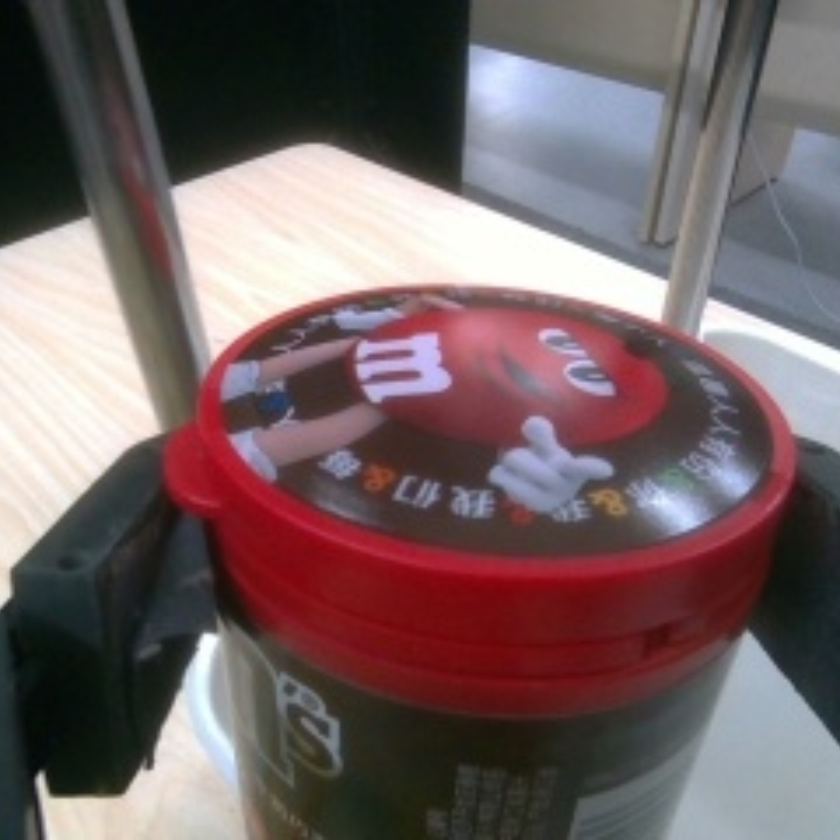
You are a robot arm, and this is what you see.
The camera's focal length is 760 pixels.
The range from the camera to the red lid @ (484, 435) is 7 cm.
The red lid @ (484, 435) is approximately 6 cm in width.
